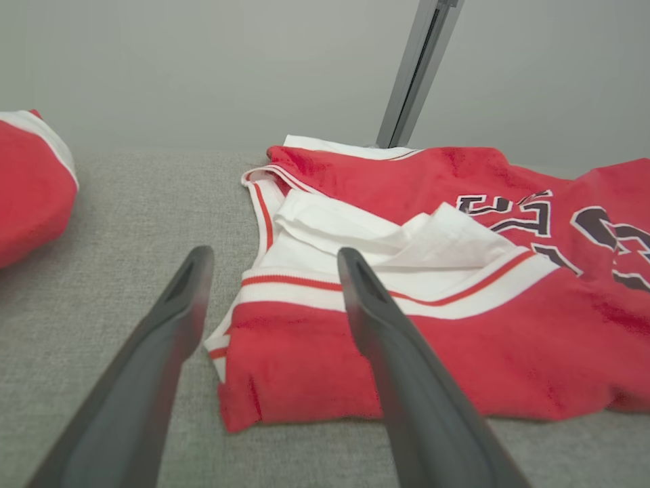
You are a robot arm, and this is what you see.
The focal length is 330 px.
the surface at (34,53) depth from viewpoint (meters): 0.406
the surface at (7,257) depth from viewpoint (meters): 0.118
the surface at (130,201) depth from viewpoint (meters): 0.195
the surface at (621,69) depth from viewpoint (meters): 0.601
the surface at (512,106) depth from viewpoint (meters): 0.615
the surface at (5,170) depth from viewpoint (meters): 0.146
